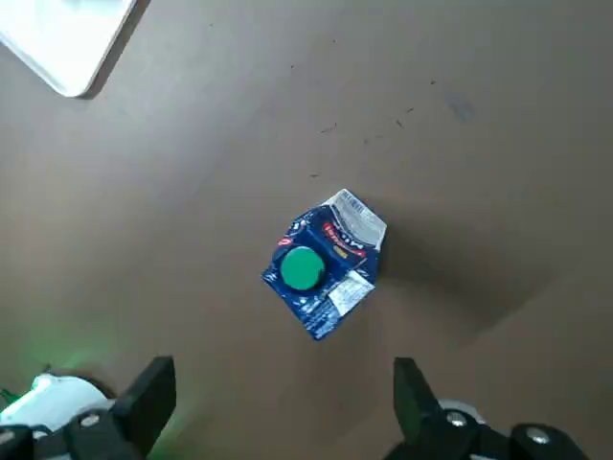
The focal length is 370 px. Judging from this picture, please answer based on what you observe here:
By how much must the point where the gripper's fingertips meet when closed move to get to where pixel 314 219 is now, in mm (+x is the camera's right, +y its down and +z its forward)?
(14, -64, 153)

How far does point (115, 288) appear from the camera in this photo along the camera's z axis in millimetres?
565

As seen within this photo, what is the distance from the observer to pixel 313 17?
42.7cm

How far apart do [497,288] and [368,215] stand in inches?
7.15

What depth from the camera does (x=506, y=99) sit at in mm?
403

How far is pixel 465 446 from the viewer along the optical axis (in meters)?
0.088

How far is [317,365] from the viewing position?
51.9 centimetres

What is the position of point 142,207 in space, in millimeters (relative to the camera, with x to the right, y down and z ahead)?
(-236, -34, 526)

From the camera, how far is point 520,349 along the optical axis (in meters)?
0.454

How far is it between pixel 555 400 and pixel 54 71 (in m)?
0.783

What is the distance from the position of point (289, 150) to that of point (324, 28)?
0.146 meters

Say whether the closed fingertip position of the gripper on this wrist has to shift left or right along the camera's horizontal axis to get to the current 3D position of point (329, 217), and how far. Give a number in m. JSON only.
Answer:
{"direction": "right", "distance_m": 0.029}

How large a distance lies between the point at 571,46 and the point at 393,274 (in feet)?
1.014

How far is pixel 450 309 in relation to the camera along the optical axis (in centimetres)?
46.3

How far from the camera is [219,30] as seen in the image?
0.452 meters

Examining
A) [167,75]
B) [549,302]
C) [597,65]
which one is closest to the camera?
[597,65]

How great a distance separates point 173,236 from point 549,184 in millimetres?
477

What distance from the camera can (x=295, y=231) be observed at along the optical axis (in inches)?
11.84

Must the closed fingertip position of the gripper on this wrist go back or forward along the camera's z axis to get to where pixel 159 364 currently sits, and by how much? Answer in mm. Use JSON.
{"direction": "back", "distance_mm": 25}

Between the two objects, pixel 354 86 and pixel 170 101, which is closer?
pixel 354 86

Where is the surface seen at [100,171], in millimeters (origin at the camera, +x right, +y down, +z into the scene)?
(-298, -87, 528)

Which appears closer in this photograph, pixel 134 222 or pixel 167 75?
pixel 167 75

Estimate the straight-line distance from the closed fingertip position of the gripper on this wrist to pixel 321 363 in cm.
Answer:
38.5

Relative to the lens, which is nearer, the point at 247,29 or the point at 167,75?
the point at 247,29

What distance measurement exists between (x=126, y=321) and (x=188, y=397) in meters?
0.152

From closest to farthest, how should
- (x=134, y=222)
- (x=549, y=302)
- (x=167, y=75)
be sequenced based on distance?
(x=549, y=302)
(x=167, y=75)
(x=134, y=222)

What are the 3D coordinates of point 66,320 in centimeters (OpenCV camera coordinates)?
(-39.3, 14.5, 59.9)
